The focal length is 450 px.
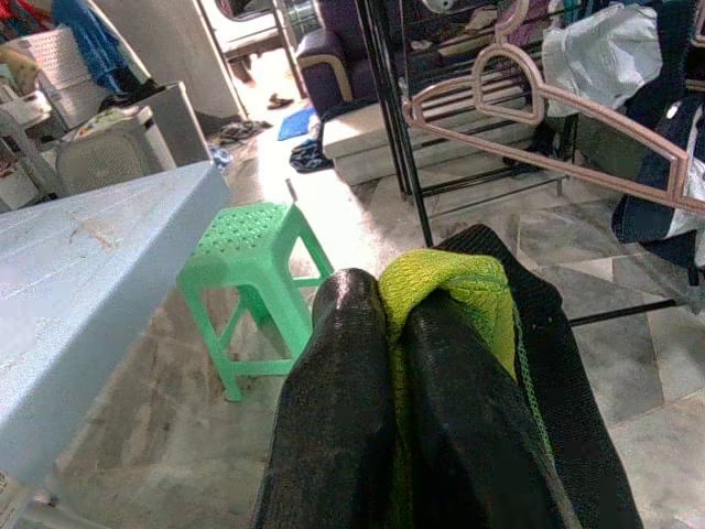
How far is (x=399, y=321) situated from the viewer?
7.9cm

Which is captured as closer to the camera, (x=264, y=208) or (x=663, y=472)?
(x=663, y=472)

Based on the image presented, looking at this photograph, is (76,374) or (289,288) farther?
(289,288)

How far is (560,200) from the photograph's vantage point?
1417 millimetres

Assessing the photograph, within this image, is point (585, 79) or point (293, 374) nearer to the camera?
point (293, 374)

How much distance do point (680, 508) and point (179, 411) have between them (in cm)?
105.5

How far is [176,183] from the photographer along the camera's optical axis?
467 mm

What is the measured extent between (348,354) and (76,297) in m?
0.32

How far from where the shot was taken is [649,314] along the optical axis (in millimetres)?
995

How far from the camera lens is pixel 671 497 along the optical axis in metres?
0.72

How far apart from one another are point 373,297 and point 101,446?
129.4 centimetres

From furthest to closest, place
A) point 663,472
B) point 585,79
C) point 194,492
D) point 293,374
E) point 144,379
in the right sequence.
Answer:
point 144,379, point 194,492, point 663,472, point 585,79, point 293,374

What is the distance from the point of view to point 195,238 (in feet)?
1.42

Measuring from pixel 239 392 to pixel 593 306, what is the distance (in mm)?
876

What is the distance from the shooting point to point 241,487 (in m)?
0.92

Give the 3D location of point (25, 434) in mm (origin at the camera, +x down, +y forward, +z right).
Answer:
(95, 249, -187)

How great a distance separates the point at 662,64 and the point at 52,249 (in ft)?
1.98

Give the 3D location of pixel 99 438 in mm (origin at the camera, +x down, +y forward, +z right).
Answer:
(442, 1136, -662)

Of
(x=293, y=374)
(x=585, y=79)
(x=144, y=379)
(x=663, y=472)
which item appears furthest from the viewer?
(x=144, y=379)

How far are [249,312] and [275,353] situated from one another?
21.8 cm

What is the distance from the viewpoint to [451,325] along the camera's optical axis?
0.07 m

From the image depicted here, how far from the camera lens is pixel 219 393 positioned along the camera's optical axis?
1.15 m

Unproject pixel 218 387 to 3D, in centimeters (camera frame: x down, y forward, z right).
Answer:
(32.0, 117.3, -36.6)
